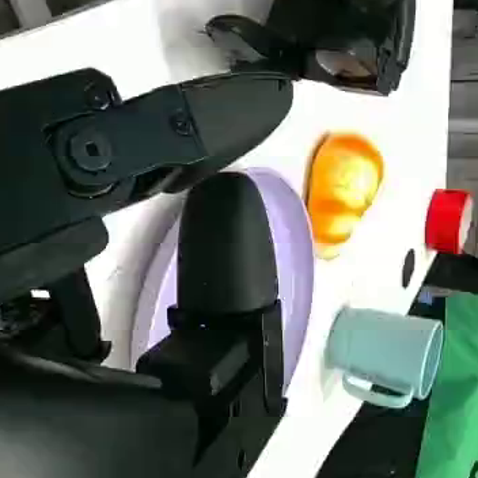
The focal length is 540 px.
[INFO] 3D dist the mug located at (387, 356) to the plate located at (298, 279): 16.5 centimetres
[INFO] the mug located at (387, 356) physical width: 11.2 centimetres
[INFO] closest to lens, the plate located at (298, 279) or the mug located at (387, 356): the plate
